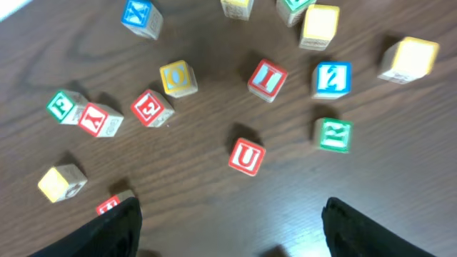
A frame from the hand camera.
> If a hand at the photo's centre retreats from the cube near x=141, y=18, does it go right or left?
Right
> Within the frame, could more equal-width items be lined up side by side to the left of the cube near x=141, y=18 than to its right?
No
